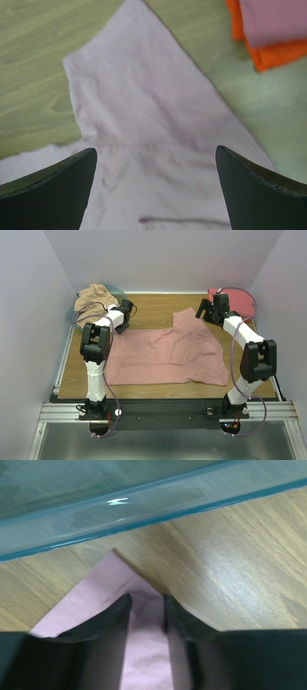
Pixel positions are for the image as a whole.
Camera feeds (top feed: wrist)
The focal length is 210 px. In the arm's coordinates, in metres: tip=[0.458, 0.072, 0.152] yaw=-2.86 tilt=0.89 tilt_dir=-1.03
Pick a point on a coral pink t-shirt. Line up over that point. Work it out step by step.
Coral pink t-shirt: at (288, 17)
Where the gripper would land: (188, 137)
Gap right in the picture ≈ 0.094 m
Gap up in the picture ≈ 0.099 m
Picture right, in the arm's axes = (cos(yaw), sin(yaw)) = (cos(-2.86), sin(-2.86)) = (-0.961, -0.278)
Picture up, in the arm's axes = (-sin(yaw), cos(yaw)) = (0.278, -0.961)
Move = gap right · picture right + gap up · picture up = 0.094 · (-0.961, -0.278) + 0.099 · (0.278, -0.961) = (-0.063, -0.121) m
Target = tip + move = (0.458, 0.072) + (-0.063, -0.121) = (0.395, -0.049) m
Length of the move = √((-0.063)² + (-0.121)²) = 0.136 m
Lined up already (within 0.02 m)? 0.136 ≥ 0.02, so no
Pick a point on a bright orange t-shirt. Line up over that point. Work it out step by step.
Bright orange t-shirt: at (272, 54)
Where the gripper would land: (188, 137)
Gap right in the picture ≈ 0.093 m
Gap up in the picture ≈ 0.087 m
Picture right, in the arm's axes = (cos(yaw), sin(yaw)) = (cos(-2.86), sin(-2.86)) = (-0.961, -0.278)
Picture up, in the arm's axes = (-sin(yaw), cos(yaw)) = (0.278, -0.961)
Move = gap right · picture right + gap up · picture up = 0.093 · (-0.961, -0.278) + 0.087 · (0.278, -0.961) = (-0.065, -0.109) m
Target = tip + move = (0.458, 0.072) + (-0.065, -0.109) = (0.393, -0.037) m
Length of the move = √((-0.065)² + (-0.109)²) = 0.127 m
Lined up already (within 0.02 m)? 0.127 ≥ 0.02, so no
